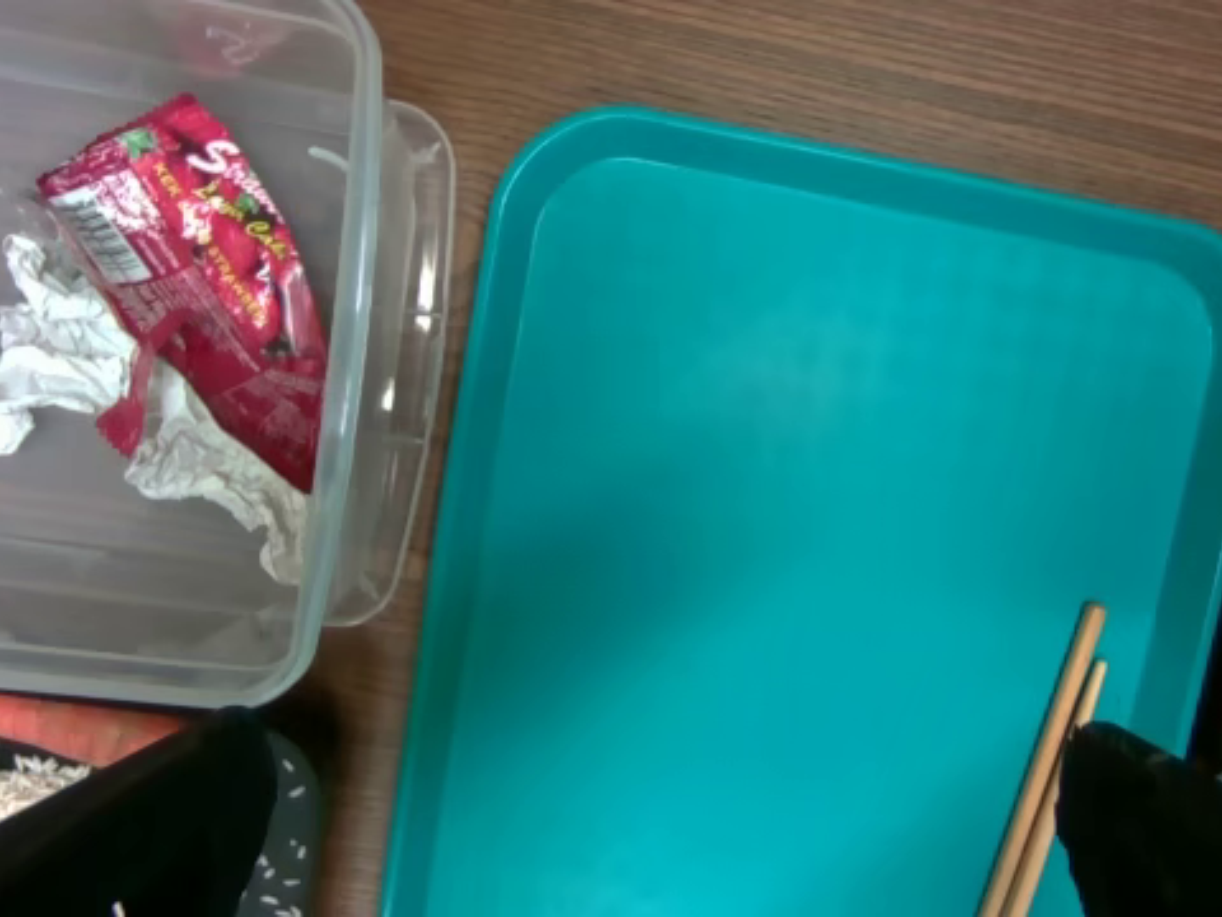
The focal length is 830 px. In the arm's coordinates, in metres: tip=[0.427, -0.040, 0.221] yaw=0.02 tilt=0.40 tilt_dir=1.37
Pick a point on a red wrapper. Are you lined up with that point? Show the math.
Red wrapper: at (161, 202)
Going straight down, the gripper lands at: (612, 510)
Gap right in the image ≈ -0.150 m
Gap up in the image ≈ 0.105 m
Image right, in the arm's axes = (cos(yaw), sin(yaw)) = (cos(0.02), sin(0.02)) = (1.000, 0.020)
Image up, in the arm's axes = (-sin(yaw), cos(yaw)) = (-0.020, 1.000)
Move = gap right × image right + gap up × image up = -0.150 × (1.000, 0.020) + 0.105 × (-0.020, 1.000) = (-0.152, 0.102) m
Goal = tip + move = (0.427, -0.040) + (-0.152, 0.102) = (0.275, 0.062) m
Distance to move = √((-0.152)² + 0.102²) = 0.183 m
Lined up (within 0.02 m)? 0.183 ≥ 0.02, so no
